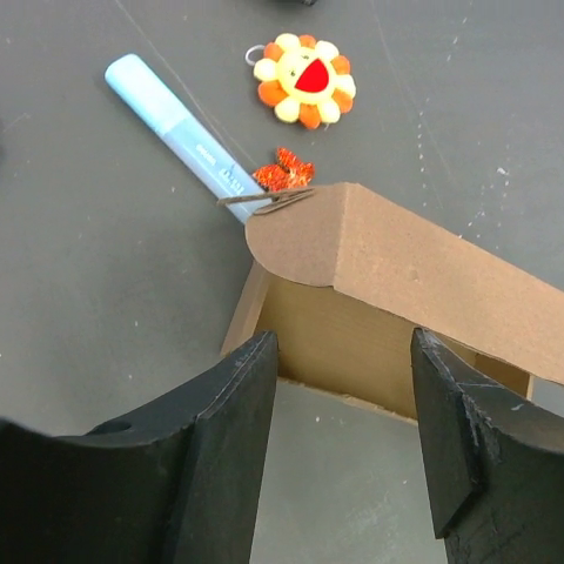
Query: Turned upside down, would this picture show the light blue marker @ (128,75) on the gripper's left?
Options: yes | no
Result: no
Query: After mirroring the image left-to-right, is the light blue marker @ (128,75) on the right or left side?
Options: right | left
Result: right
